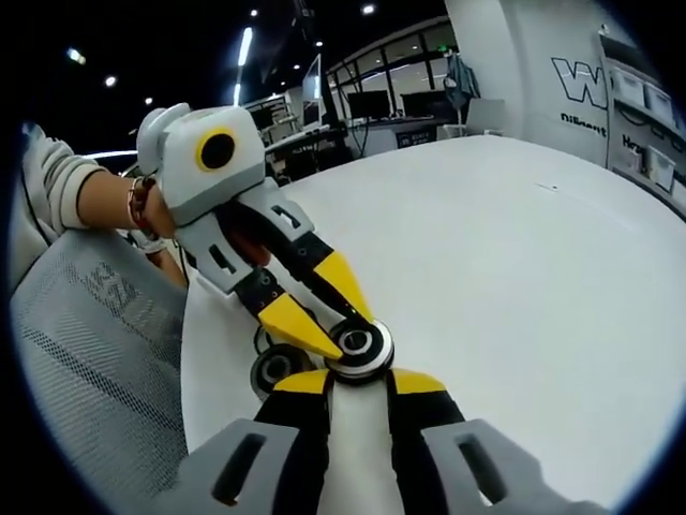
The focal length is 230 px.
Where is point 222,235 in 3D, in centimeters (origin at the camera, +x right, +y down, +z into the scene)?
(-8.4, -1.9, 12.8)

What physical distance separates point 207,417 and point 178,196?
15.0cm

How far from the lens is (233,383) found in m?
0.134

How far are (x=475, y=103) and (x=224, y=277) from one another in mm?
2523

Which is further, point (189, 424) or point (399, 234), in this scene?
point (399, 234)

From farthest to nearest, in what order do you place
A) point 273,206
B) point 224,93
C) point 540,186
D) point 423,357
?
1. point 224,93
2. point 540,186
3. point 273,206
4. point 423,357

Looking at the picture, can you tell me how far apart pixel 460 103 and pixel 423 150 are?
6.348 feet

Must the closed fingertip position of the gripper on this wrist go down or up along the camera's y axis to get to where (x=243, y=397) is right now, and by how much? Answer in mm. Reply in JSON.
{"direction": "down", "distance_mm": 30}

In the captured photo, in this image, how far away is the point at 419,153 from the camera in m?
0.561

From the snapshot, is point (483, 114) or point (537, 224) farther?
point (483, 114)

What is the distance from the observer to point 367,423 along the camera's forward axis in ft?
0.337

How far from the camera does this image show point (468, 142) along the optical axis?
658 mm

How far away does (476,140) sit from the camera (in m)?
0.690

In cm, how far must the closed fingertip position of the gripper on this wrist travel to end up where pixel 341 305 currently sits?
4.0

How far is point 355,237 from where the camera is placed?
259mm

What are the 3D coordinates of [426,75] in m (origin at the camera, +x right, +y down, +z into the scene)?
(1.103, -2.843, 2.416)

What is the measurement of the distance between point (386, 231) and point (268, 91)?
16.459 feet

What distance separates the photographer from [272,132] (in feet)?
10.590

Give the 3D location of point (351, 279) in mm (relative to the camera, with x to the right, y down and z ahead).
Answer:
(-1, 9, 136)

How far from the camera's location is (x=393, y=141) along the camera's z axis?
6.118 ft

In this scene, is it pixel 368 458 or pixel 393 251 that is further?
pixel 393 251

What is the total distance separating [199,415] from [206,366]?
4.7 cm

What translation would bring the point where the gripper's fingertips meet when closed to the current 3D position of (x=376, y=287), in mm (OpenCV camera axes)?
(16, -43, 63)

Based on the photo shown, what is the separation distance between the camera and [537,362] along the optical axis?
0.324 feet

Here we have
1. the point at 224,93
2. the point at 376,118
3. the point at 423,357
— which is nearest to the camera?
the point at 423,357

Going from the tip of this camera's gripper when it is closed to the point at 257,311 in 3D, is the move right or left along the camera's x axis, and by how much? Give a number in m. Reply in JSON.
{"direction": "left", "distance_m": 0.055}

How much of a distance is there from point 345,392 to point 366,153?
7.782 feet
